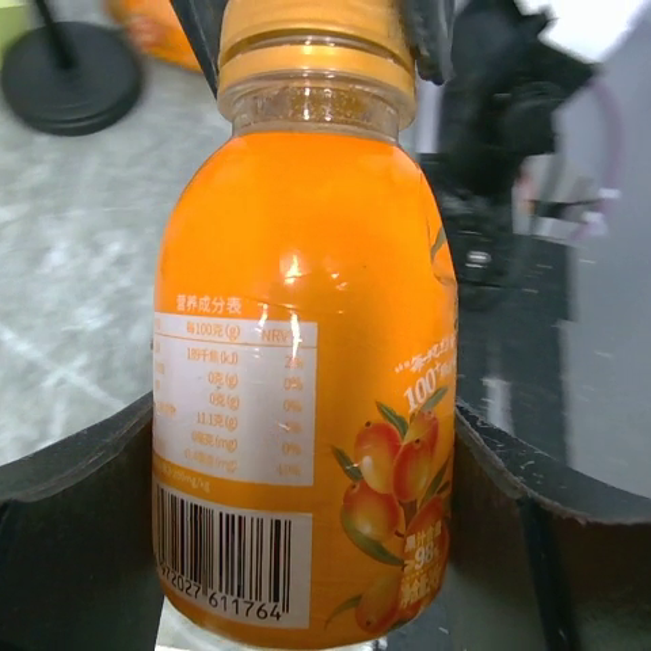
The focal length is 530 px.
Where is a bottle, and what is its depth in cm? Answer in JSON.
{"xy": [304, 322], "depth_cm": 8.2}
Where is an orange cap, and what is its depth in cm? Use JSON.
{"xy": [370, 23], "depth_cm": 9.2}
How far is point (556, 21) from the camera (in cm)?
27.1
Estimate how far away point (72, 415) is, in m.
0.325
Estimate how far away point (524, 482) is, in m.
0.080
